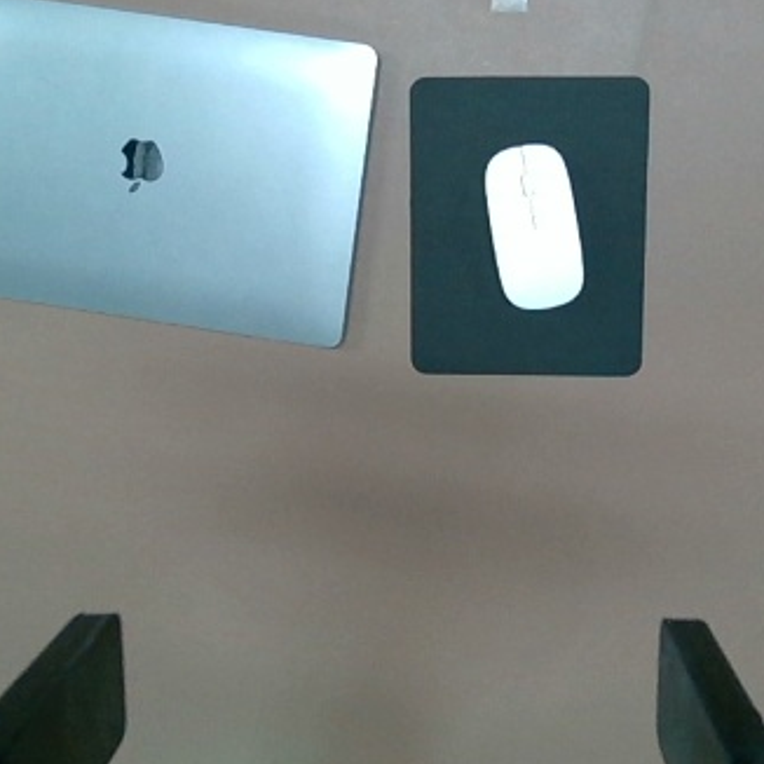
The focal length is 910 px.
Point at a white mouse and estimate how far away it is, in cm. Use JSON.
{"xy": [528, 191], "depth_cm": 62.2}
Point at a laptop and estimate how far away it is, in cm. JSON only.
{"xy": [139, 167], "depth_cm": 62.9}
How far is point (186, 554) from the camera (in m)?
0.681
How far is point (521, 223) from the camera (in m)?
0.620
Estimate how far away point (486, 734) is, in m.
0.690
